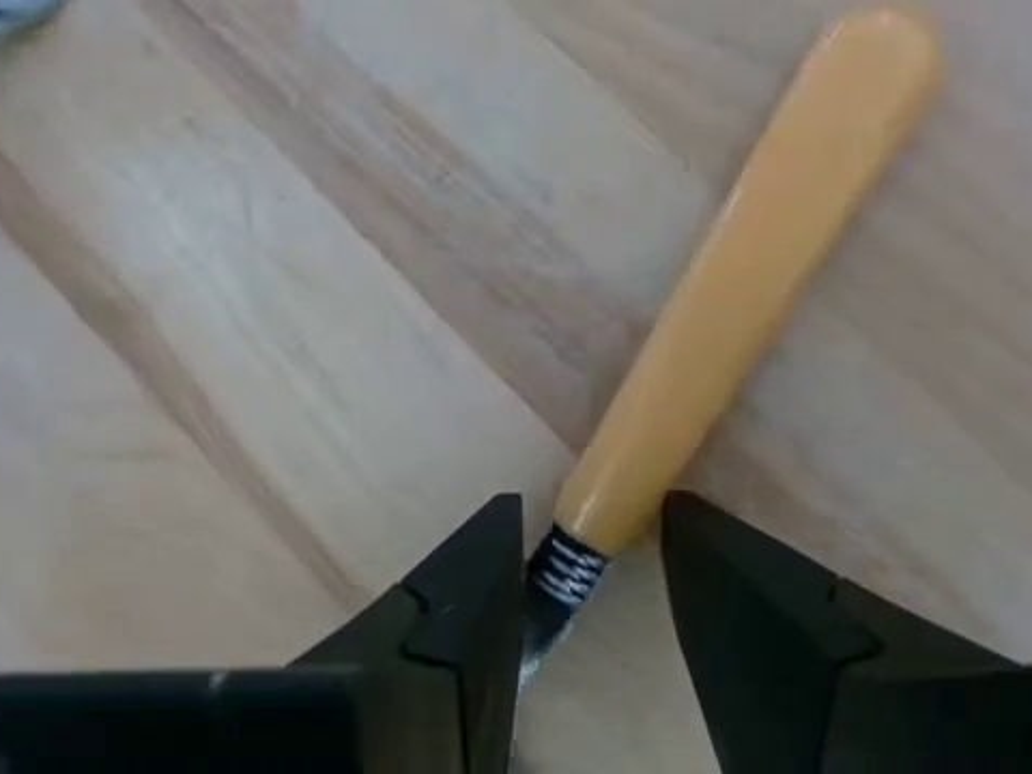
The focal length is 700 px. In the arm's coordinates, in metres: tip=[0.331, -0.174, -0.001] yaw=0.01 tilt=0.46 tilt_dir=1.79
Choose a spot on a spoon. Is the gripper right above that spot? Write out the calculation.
Spoon: pixel (734, 312)
Spot straight below the gripper: (588, 517)
Error right in the picture: about 0.022 m
Error up in the picture: about 0.031 m
Picture right, in the arm's axes = (cos(yaw), sin(yaw)) = (cos(0.01), sin(0.01)) = (1.000, 0.010)
Picture up, in the arm's axes = (-sin(yaw), cos(yaw)) = (-0.010, 1.000)
Move = error right * picture right + error up * picture up = 0.022 * (1.000, 0.010) + 0.031 * (-0.010, 1.000) = (0.022, 0.031) m
New position = tip + move = (0.331, -0.174) + (0.022, 0.031) = (0.353, -0.143) m
Distance to move = sqrt(0.022^2 + 0.031^2) = 0.038 m
Lined up (within 0.02 m)? 0.038 >= 0.02, so no
